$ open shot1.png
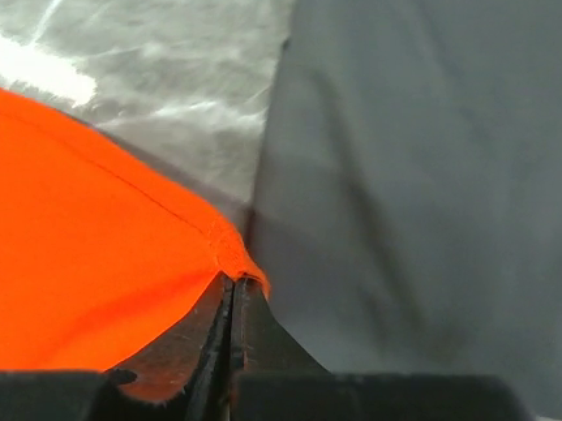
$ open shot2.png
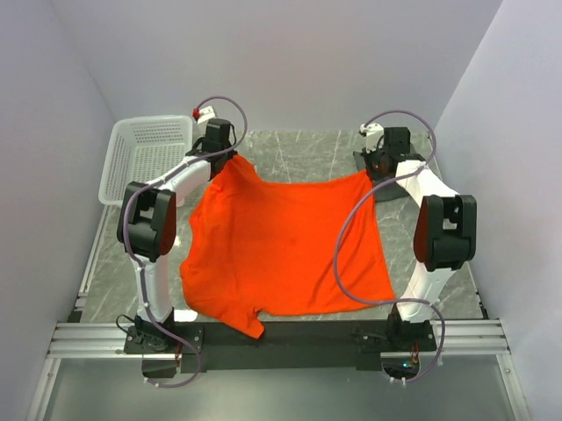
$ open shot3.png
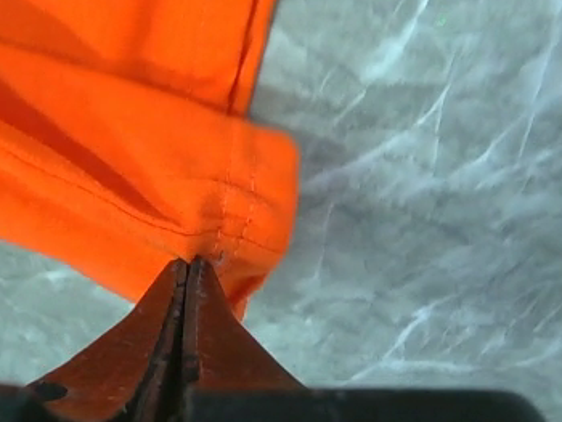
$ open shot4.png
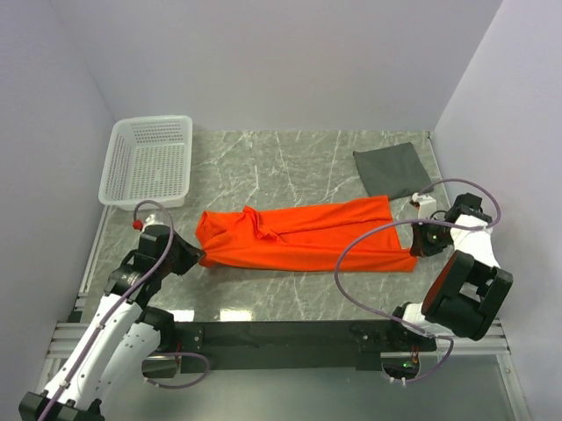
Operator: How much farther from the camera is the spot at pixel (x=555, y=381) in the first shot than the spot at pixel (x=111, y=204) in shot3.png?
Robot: 6.1 cm
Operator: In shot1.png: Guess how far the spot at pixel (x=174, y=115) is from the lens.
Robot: 22.3 cm
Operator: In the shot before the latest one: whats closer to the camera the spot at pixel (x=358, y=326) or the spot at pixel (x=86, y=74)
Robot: the spot at pixel (x=86, y=74)
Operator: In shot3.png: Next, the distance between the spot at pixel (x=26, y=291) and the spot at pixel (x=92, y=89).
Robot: 8.2 cm
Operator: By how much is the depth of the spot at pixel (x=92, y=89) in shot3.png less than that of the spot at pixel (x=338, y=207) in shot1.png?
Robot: 4.7 cm
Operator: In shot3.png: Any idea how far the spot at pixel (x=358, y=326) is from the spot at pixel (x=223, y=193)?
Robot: 6.7 cm
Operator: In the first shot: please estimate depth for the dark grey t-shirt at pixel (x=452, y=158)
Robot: 22.2 cm
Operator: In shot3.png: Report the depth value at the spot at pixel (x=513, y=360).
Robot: 21.2 cm
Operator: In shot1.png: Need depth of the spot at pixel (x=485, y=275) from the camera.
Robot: 22.7 cm
